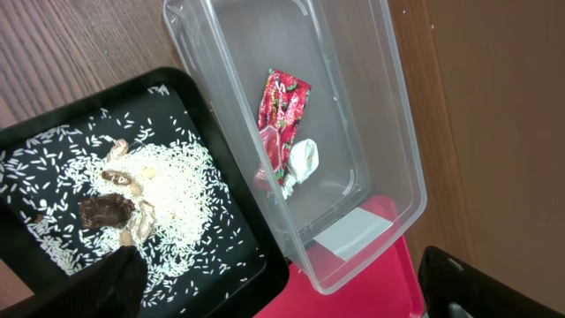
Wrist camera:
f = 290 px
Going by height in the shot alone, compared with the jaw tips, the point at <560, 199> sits higher.
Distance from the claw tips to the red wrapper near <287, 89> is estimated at 26 cm.
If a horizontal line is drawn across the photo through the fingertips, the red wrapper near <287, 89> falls above it.
